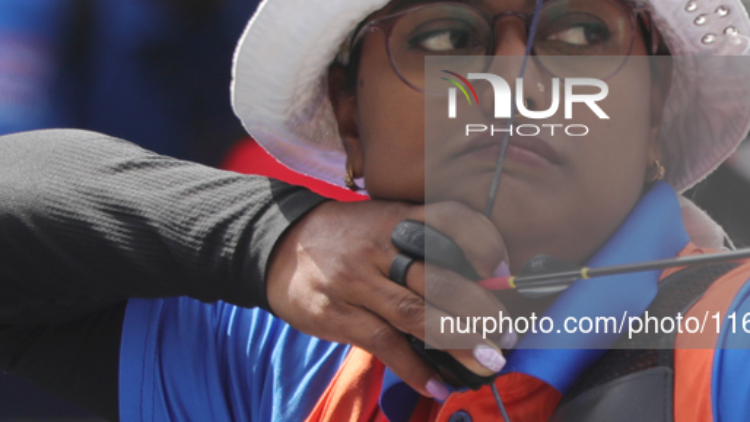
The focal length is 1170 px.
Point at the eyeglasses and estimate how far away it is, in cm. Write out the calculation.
Pixel: (479, 35)
Edge pixels: (350, 41), (651, 29)
Span in the image = √((651 - 350)² + (41 - 29)²) = 301 px
True span ≈ 13.4 cm
Depth = focal length × true span / span in the image = 1170 × 13.4 / 301 = 52.1 cm
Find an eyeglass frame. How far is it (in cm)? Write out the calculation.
Pixel: (492, 21)
Edge pixels: (343, 44), (652, 21)
Span in the image = √((652 - 343)² + (44 - 21)²) = 310 px
True span ≈ 14.4 cm
Depth = focal length × true span / span in the image = 1170 × 14.4 / 310 = 54.3 cm
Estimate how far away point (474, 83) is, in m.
0.509
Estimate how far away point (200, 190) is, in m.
0.551
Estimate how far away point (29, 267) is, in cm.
58.1
